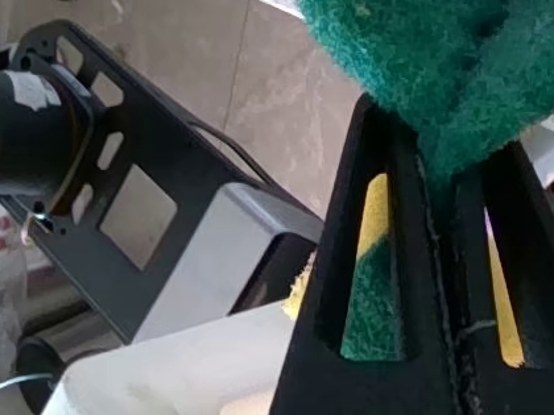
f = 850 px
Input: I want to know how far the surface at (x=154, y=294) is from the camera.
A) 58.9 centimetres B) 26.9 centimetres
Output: A
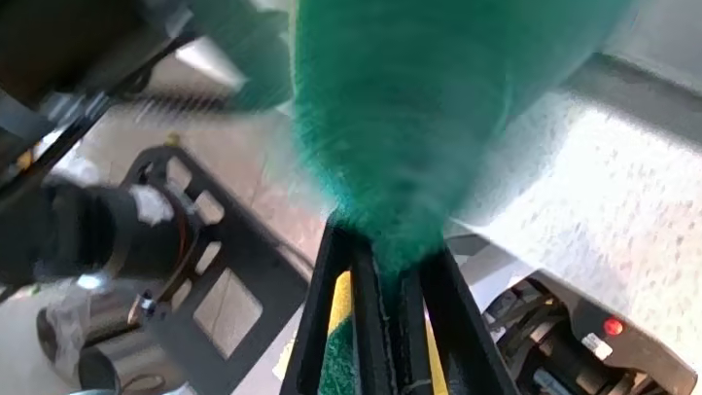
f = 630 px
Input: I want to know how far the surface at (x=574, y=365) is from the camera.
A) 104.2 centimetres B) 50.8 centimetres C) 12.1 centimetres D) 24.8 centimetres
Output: A
